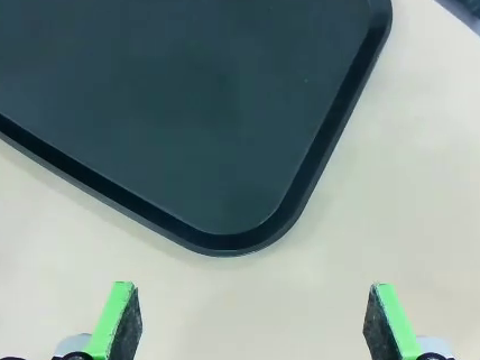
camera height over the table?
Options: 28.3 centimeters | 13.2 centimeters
28.3 centimeters

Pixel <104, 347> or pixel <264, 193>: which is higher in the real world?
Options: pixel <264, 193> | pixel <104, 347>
pixel <104, 347>

